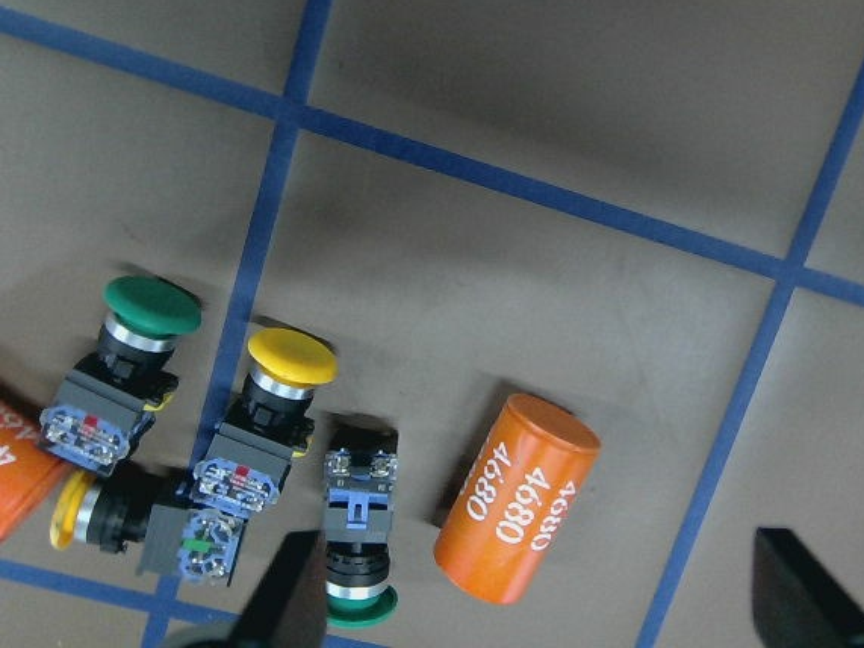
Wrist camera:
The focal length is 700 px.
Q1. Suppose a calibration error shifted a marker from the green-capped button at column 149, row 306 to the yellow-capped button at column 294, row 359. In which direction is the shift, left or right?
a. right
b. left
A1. a

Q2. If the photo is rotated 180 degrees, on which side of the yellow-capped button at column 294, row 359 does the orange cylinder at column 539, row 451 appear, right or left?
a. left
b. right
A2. a

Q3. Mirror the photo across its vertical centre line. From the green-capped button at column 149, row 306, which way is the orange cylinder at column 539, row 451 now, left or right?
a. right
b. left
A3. b

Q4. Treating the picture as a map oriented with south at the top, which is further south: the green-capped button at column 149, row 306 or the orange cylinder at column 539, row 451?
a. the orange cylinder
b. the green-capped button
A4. b

